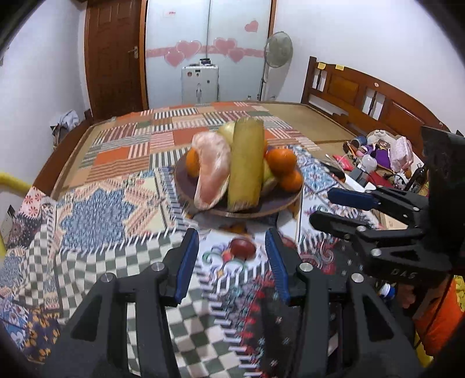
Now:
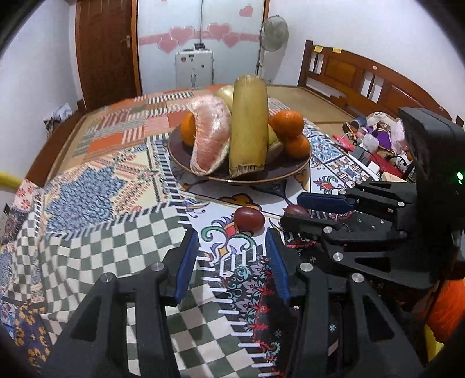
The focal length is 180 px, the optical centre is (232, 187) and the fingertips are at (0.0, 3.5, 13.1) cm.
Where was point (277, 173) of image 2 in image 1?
[270, 206]
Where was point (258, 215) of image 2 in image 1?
[250, 245]
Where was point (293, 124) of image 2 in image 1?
[286, 162]
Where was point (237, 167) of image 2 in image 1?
[234, 203]
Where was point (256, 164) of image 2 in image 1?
[251, 201]
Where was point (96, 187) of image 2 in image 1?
[108, 209]
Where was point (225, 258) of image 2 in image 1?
[222, 279]
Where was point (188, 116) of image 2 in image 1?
[192, 151]
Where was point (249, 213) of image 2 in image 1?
[243, 242]
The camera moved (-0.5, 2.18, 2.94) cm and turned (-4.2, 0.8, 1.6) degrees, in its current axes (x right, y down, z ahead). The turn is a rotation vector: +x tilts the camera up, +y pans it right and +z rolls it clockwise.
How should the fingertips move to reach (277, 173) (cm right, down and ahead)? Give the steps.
Match in image 1: (270, 206)
Lens distortion: small
With the camera's turn undone = (270, 206) rotated by (4.2, -0.8, -1.6) degrees = (268, 192)
Parallax in y = 192 - 173 = 19 px
Pixels from centre = 192 - 187 = 5 px
Depth = (focal length * move down - pixels from centre * move ahead) / parallax = (180 * 2.18 - 5 * 2.94) / 19 = (392.4 - 14.7) / 19 = 377.7 / 19 = 19.9 cm
Right of the camera = (x - centre x) * depth / focal length = (277 - 232) * 19.9 / 180 = 5.0 cm
Down from the camera = (y - centre y) * depth / focal length = (173 - 187) * 19.9 / 180 = -1.5 cm
Offset = (right, down, depth) - fingertips = (5.0, -1.5, 19.9) - (0.0, 3.5, 13.1) = (5.0, -5.0, 6.8) cm
Is that point where the fingertips would close? no
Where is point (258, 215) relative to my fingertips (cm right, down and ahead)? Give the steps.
Match in image 1: (250, 245)
Lens distortion: too large to triangulate
Estimated depth: about 15.5 cm
Right of the camera = (x - centre x) * depth / focal length = (258 - 232) * 15.5 / 180 = 2.2 cm
Down from the camera = (y - centre y) * depth / focal length = (215 - 187) * 15.5 / 180 = 2.4 cm
Offset = (right, down, depth) - fingertips = (2.2, 2.4, 15.5) - (0.0, 3.5, 13.1) = (2.2, -1.1, 2.4) cm
Is that point where the fingertips would close? no
